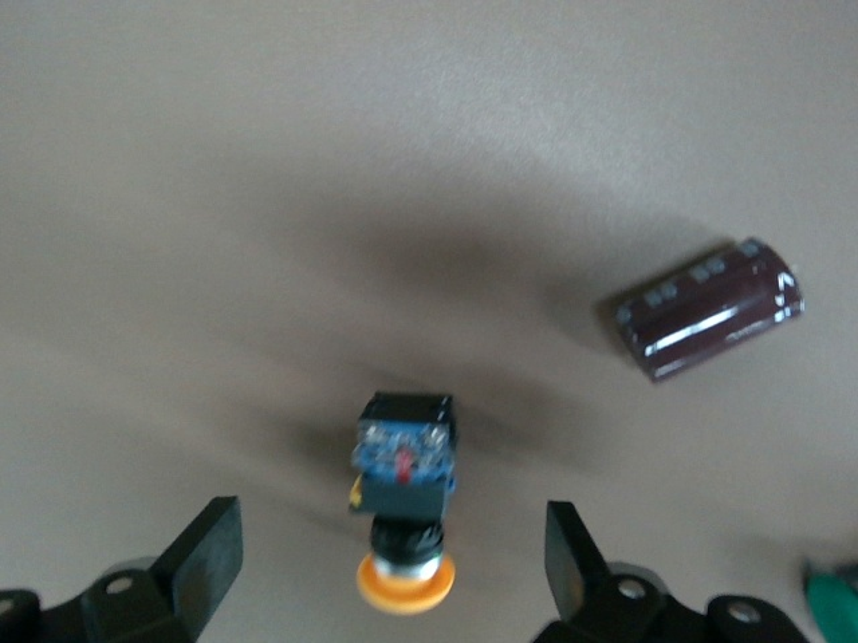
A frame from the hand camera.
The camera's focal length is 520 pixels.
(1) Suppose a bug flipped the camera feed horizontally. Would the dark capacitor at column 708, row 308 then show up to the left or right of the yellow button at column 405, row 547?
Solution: left
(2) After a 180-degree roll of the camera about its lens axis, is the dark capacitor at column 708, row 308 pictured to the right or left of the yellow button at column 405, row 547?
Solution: left
